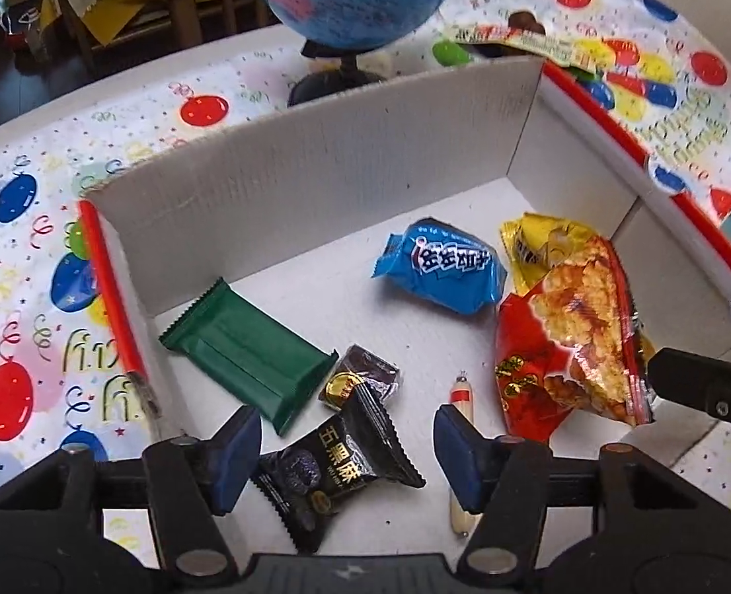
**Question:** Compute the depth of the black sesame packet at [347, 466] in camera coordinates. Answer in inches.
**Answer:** 8.3 in

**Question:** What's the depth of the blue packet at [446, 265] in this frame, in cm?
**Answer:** 26.7 cm

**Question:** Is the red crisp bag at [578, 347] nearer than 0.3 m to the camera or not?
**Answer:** Yes

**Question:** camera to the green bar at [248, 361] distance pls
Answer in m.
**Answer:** 0.260 m

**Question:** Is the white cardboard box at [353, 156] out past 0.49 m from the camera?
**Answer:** No

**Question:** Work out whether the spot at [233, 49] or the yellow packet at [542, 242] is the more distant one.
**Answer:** The spot at [233, 49]

